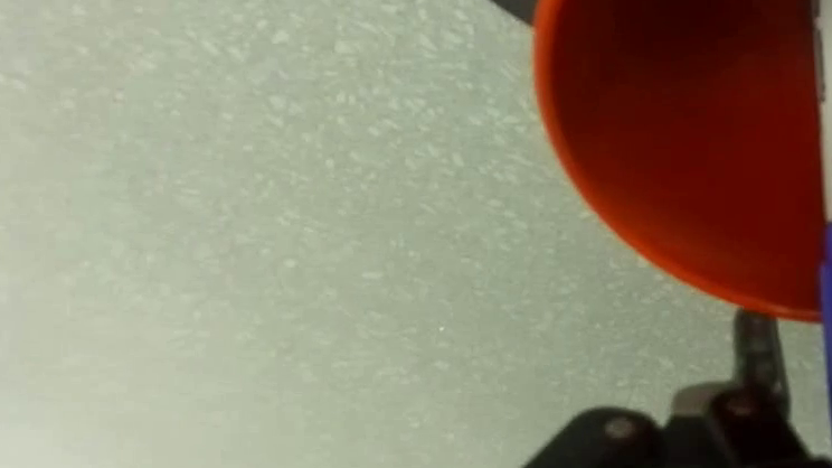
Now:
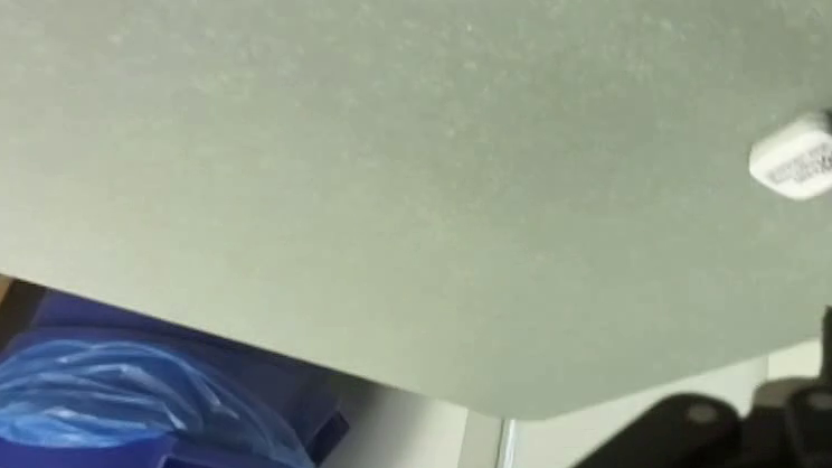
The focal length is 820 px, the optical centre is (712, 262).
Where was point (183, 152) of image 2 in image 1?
[132, 394]
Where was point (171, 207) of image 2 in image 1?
[116, 441]
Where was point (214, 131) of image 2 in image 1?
[164, 380]
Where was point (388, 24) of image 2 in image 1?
[354, 312]
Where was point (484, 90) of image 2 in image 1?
[455, 390]
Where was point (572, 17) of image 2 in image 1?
[557, 337]
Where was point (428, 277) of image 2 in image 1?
out of view
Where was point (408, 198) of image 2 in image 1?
out of view
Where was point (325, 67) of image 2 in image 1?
[284, 341]
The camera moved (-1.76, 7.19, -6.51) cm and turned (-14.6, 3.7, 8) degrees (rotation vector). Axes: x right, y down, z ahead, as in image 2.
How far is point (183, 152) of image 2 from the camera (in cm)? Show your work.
Same point in image 1: (132, 394)
Lens distortion: small
Corrected for the turn = (132, 394) rotated by (14.6, -3.7, -8) degrees = (73, 271)
Shift in y = 271 - 152 = 119 px
Pixels from centre = 271 - 262 = 9 px
Depth = (focal length · move down - pixels from centre · move ahead) / shift = (820 · 7.19 - 9 · (-6.51)) / 119 = (5895.8 - (-58.59)) / 119 = 5954.39 / 119 = 50.0 cm
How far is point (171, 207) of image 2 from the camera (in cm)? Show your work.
Same point in image 1: (116, 441)
Lens distortion: small
Corrected for the turn = (116, 441) rotated by (14.6, -3.7, -8) degrees = (72, 319)
Shift in y = 319 - 207 = 112 px
Pixels from centre = 319 - 262 = 57 px
Depth = (focal length · move down - pixels from centre · move ahead) / shift = (820 · 7.19 - 57 · (-6.51)) / 112 = (5895.8 - (-371.07)) / 112 = 6266.87 / 112 = 56.0 cm
